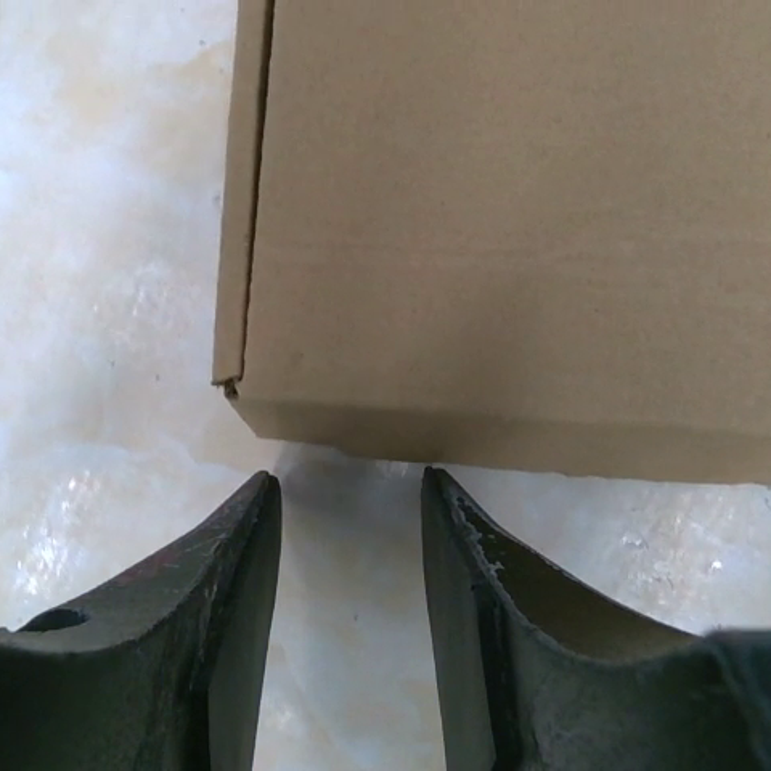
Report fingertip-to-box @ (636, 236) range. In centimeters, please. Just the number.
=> 7.5
